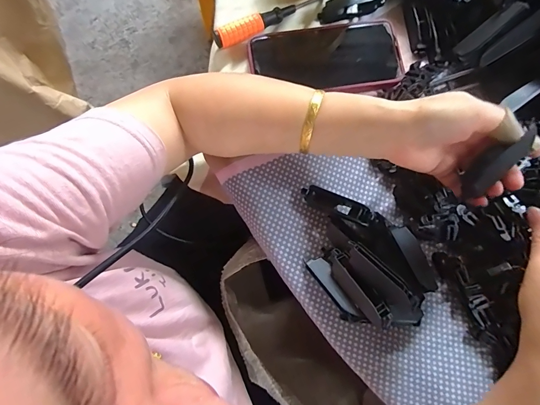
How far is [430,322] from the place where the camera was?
0.322 meters

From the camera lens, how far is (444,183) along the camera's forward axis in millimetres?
305

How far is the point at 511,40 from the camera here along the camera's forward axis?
0.341m

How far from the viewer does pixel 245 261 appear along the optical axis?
44.8 cm

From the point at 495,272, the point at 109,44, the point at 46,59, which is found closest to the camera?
the point at 495,272

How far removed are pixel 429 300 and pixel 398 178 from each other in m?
0.123

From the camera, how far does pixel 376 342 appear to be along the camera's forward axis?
31.8 centimetres

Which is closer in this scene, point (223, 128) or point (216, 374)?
point (223, 128)

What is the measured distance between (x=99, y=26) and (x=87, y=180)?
4.625 feet

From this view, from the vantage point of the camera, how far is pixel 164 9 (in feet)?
4.561

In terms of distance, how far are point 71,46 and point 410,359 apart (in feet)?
5.216

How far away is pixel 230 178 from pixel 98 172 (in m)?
0.137

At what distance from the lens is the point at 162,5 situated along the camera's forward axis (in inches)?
54.95

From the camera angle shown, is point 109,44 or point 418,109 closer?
point 418,109

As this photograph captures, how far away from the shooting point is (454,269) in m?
0.327

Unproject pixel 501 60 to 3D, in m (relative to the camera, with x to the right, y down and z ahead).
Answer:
(0.241, -0.148, 0.349)

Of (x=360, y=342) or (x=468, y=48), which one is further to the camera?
(x=468, y=48)

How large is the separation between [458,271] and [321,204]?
14.7 centimetres

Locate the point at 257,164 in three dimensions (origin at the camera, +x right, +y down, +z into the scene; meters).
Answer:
(-0.013, -0.040, 0.348)

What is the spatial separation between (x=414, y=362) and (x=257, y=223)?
0.650 ft

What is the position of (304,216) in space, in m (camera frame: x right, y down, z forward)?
(0.035, 0.015, 0.339)

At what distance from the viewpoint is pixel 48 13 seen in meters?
0.994

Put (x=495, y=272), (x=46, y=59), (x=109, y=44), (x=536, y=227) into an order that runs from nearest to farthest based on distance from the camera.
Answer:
(x=536, y=227)
(x=495, y=272)
(x=46, y=59)
(x=109, y=44)
